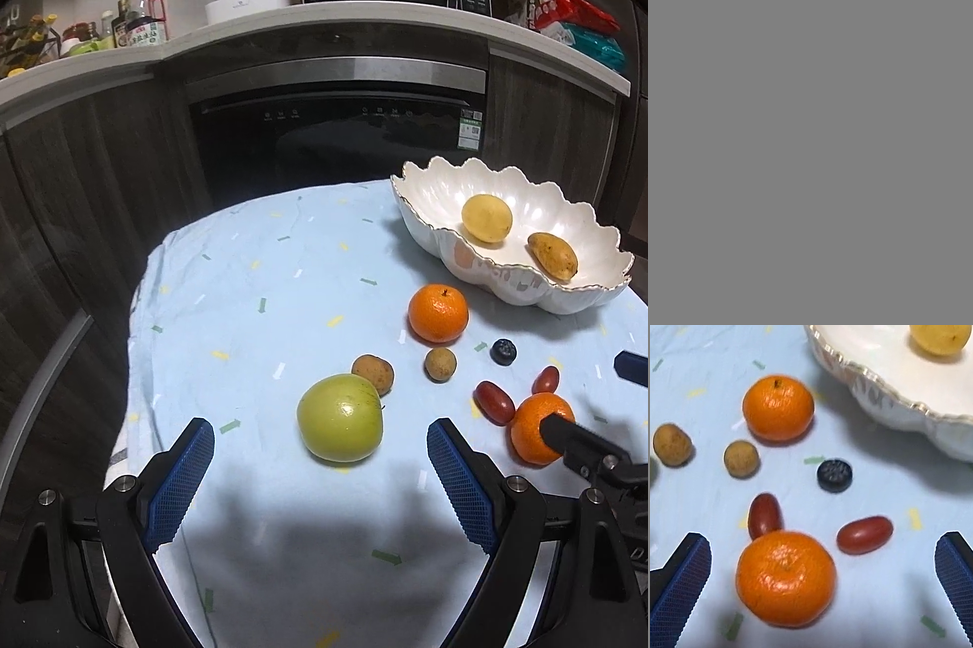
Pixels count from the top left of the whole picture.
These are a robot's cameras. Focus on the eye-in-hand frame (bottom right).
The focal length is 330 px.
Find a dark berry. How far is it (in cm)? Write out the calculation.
Pixel: (835, 474)
Edge pixels: (817, 476), (852, 476)
Apparent size = 852 − 817 = 35 px
True size ≈ 2.1 cm
Distance from the camera = focal length × true size ÷ apparent size = 330 × 2.1 ÷ 35 = 19.8 cm
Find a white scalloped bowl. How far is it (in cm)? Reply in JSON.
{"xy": [924, 419], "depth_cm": 16.0}
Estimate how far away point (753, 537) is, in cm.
16.4
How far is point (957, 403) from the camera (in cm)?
23.5
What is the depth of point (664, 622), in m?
0.073
